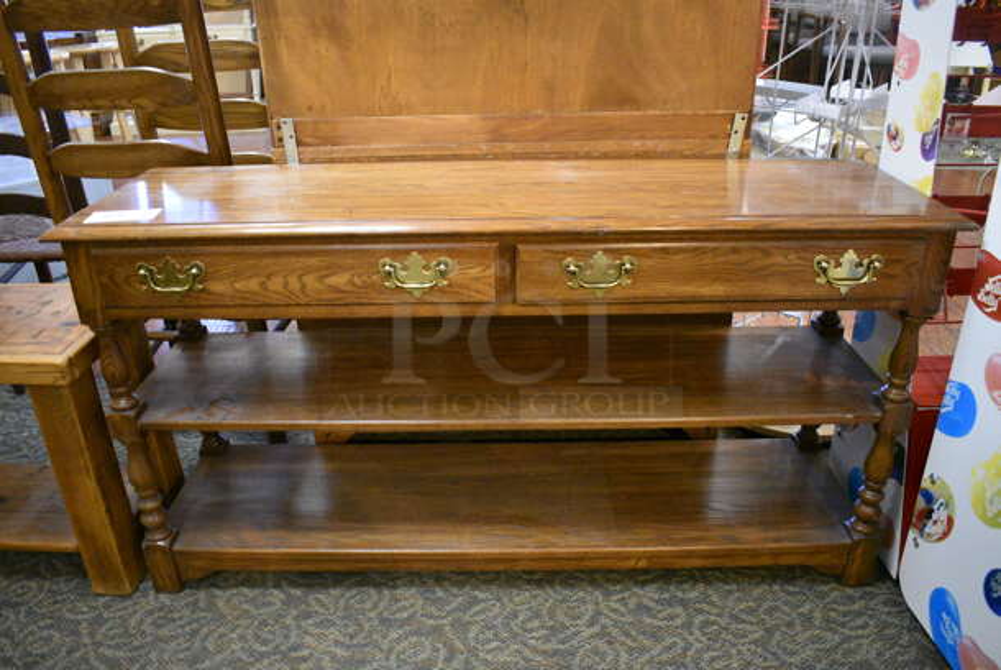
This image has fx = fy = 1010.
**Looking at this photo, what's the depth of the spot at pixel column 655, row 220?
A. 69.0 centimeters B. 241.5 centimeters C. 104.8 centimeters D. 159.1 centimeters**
D

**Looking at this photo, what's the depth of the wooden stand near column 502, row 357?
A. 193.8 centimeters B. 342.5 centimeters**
A

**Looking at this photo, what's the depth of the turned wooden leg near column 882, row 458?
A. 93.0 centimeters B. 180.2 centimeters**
B

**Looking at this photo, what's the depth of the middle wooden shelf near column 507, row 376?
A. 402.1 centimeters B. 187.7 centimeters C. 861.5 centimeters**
B

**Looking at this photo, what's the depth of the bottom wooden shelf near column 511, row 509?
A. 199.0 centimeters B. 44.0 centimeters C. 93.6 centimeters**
A

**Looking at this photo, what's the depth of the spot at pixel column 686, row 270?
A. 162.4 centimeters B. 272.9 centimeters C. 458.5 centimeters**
A

